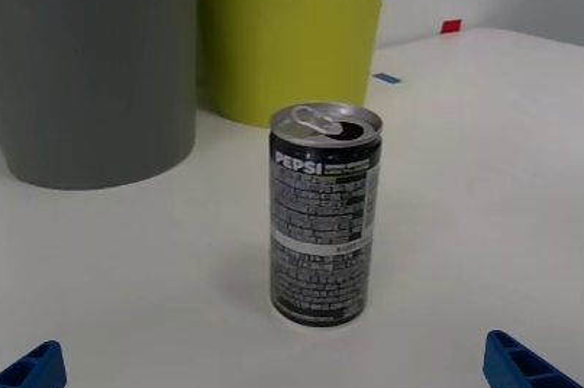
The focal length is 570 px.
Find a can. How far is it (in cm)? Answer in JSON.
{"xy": [323, 174], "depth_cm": 24.6}
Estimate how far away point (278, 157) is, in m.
0.255
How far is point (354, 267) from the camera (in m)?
0.275
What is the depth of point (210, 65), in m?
0.539
